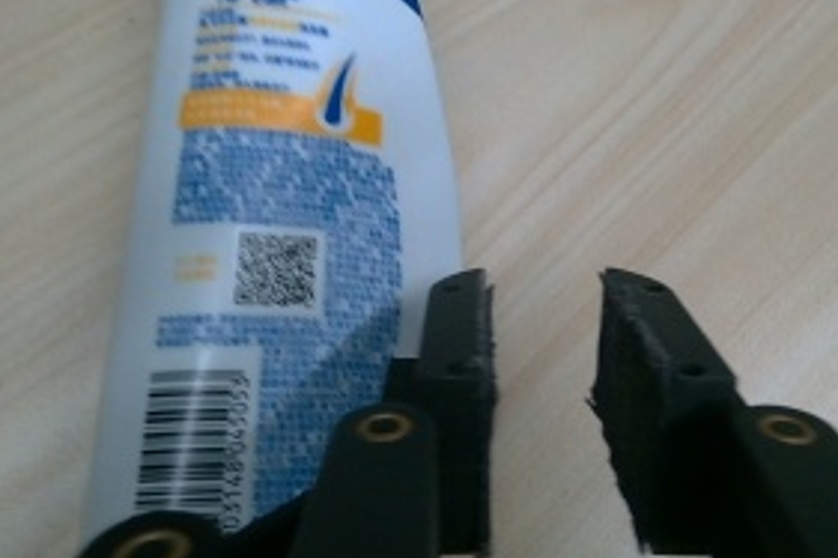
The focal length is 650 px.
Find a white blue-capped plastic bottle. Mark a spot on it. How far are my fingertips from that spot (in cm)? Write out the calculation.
Where the fingertips would meet: pixel (544, 323), depth ≈ 11.4 cm
White blue-capped plastic bottle: pixel (293, 231), depth ≈ 10.8 cm
Forward = object depth - fingertip depth = 10.8 - 11.4 = -0.6 cm
Right of the fingertips ≈ -4.2 cm
Down from the fingertips ≈ -1.6 cm
Distance = √(forward² + right² + down²) = √((-0.6)² + (-4.2)² + (-1.6)²) = 4.5 cm
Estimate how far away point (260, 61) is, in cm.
11.7
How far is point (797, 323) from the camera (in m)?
0.16
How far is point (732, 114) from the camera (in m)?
0.17
